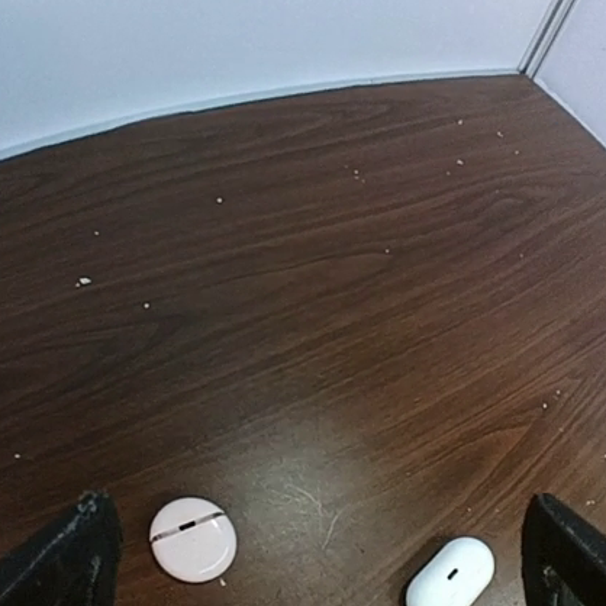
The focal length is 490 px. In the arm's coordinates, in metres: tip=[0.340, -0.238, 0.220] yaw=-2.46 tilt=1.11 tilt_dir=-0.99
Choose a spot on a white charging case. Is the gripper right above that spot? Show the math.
White charging case: at (192, 535)
Where the gripper would land: (247, 576)
Offset right in the image: about -0.034 m
Offset up in the image: about 0.020 m
Image right, in the arm's axes = (cos(yaw), sin(yaw)) = (cos(-2.46), sin(-2.46)) = (-0.777, -0.630)
Image up, in the arm's axes = (-sin(yaw), cos(yaw)) = (0.630, -0.777)
Move = offset right * image right + offset up * image up = -0.034 * (-0.777, -0.630) + 0.020 * (0.630, -0.777) = (0.039, 0.006) m
Target = tip + move = (0.340, -0.238) + (0.039, 0.006) = (0.379, -0.232) m
Length of the move = sqrt(0.039^2 + 0.006^2) = 0.039 m
Lined up (within 0.02 m)? 0.039 >= 0.02, so no
